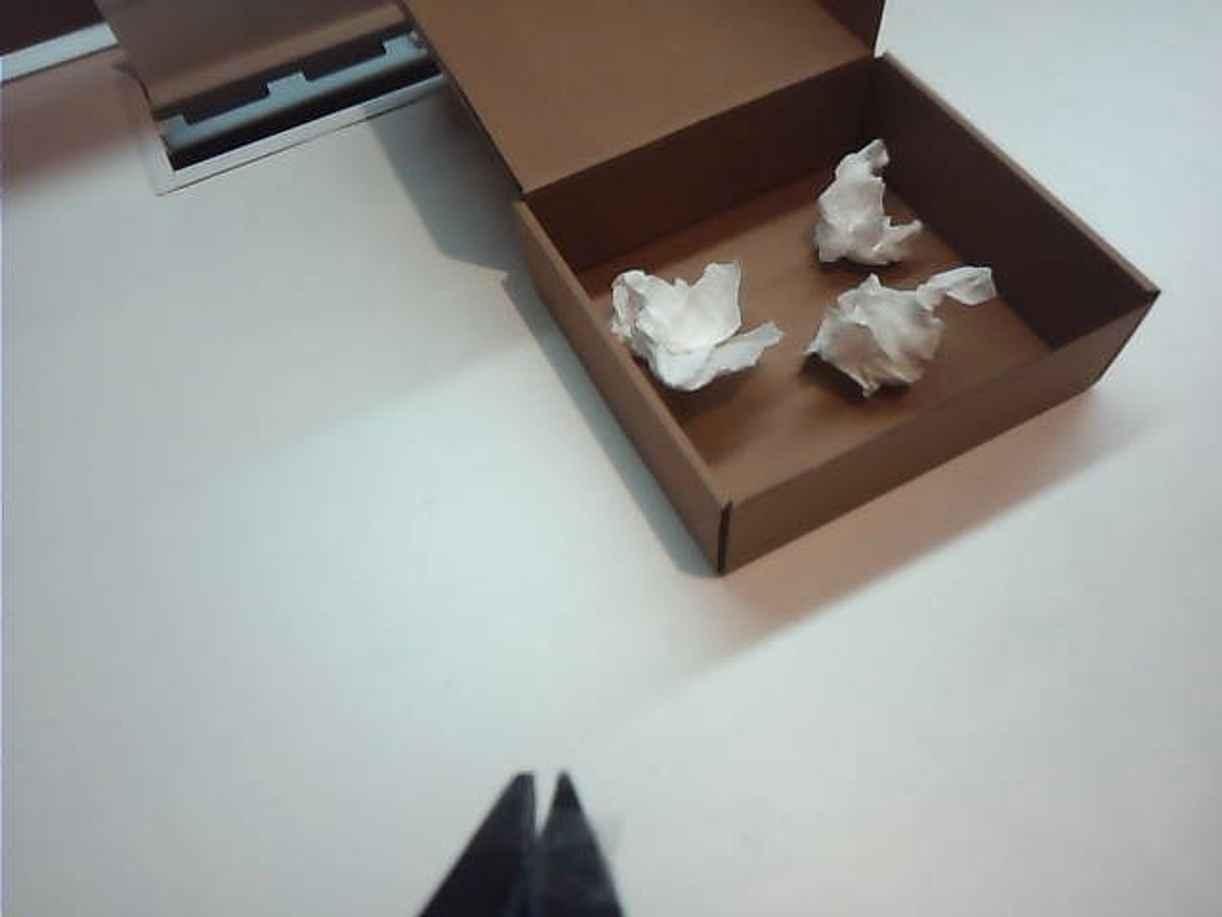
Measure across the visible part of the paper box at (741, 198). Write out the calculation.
Real span ≈ 21.2 cm
Endpoints: (542, 301), (940, 97)
Apparent span = √((940 - 542)² + (301 - 97)²) = 447 px
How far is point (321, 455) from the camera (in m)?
0.403
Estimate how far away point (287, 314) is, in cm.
44.7
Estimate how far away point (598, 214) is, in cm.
42.7
